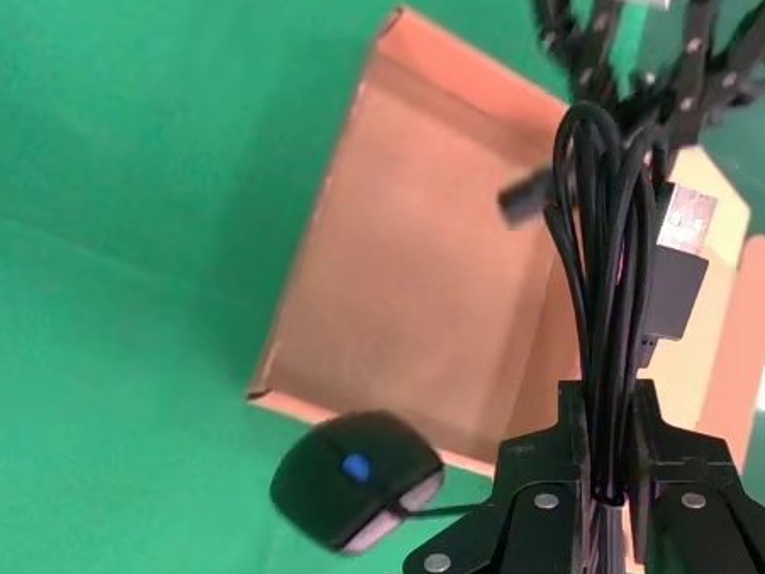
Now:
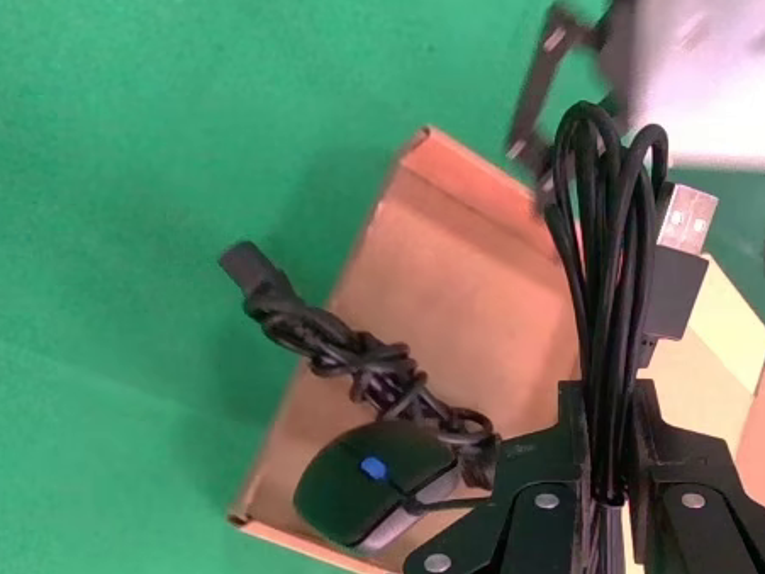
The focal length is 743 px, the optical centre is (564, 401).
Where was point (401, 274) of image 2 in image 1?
[389, 159]
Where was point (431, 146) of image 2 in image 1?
[405, 26]
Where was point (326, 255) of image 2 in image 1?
[314, 140]
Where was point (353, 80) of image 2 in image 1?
out of view
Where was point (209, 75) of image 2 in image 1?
out of view
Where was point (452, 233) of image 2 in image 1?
[438, 119]
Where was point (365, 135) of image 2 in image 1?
[348, 20]
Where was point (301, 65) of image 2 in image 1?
out of view
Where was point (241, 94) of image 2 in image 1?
out of view
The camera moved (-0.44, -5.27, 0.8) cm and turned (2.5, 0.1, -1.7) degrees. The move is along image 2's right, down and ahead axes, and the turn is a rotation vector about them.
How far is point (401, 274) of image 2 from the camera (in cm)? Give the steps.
Match in image 1: (389, 159)
Lens distortion: small
Corrected for the turn = (389, 159) rotated by (-2.5, -0.1, 1.7) degrees = (397, 189)
Parallax in y = 189 - 274 = -85 px
Pixels from centre = 189 - 401 = -212 px
Depth = (focal length * move down - pixels from centre * move ahead) / parallax = (743 * (-5.27) - (-212) * 0.8) / (-85) = (-3915.61 - (-169.6)) / (-85) = -3746.01 / (-85) = 44.1 cm
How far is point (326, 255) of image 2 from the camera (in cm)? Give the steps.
Match in image 1: (314, 140)
Lens distortion: small
Corrected for the turn = (314, 140) rotated by (-2.5, -0.1, 1.7) degrees = (323, 169)
Parallax in y = 169 - 255 = -86 px
Pixels from centre = 169 - 401 = -232 px
Depth = (focal length * move down - pixels from centre * move ahead) / parallax = (743 * (-5.27) - (-232) * 0.8) / (-86) = (-3915.61 - (-185.6)) / (-86) = -3730.01 / (-86) = 43.4 cm
